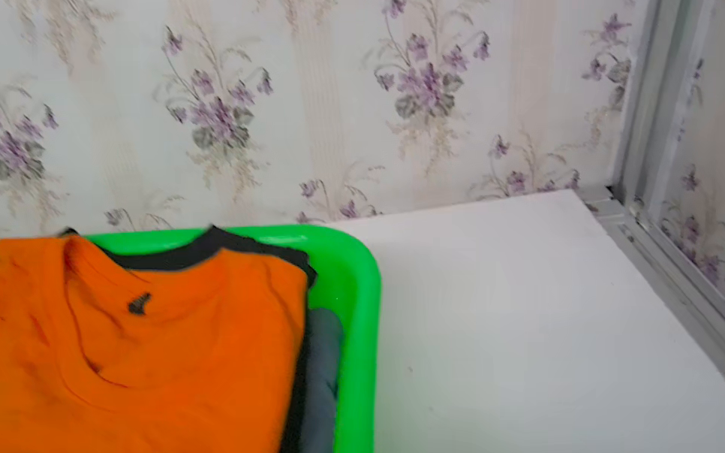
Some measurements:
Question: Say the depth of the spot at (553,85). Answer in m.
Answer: 0.552 meters.

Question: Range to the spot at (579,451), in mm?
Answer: 321 millimeters.

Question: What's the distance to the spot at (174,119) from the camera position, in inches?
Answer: 20.7 inches.

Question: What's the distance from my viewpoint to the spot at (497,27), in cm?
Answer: 51.9 centimeters.

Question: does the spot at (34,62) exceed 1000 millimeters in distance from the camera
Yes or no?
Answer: No.

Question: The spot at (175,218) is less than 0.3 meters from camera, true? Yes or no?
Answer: No.

